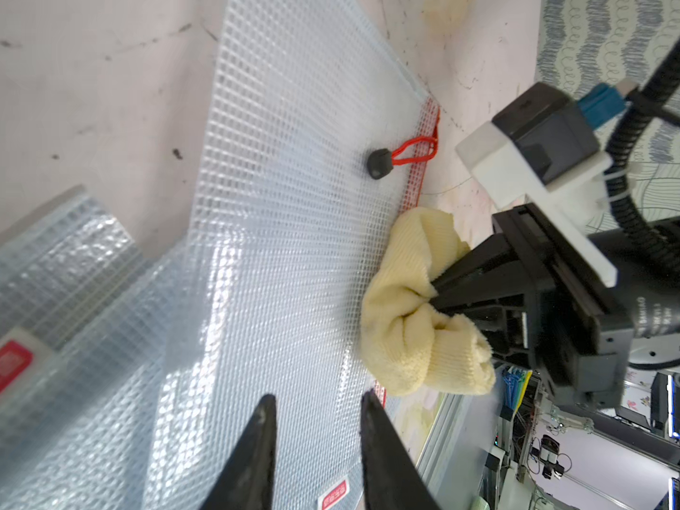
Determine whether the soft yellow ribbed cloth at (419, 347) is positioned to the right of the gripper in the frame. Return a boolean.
True
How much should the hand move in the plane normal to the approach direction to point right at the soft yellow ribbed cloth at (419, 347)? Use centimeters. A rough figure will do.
right: 5, down: 4
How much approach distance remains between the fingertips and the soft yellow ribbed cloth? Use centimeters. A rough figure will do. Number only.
7
